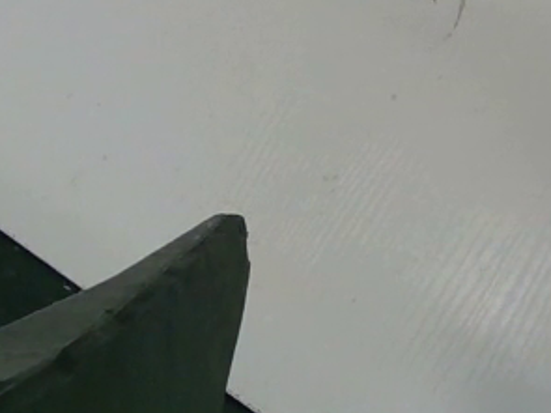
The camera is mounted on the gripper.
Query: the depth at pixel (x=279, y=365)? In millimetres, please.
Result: 424 millimetres
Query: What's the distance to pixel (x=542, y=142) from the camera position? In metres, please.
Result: 0.396 metres
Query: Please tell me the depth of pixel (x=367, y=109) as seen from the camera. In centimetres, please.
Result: 43.1 centimetres
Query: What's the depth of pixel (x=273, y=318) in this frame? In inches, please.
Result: 16.9 inches
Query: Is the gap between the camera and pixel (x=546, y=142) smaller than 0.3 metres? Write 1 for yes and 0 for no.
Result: 0
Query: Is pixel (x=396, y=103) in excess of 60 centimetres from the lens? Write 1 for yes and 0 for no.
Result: 0
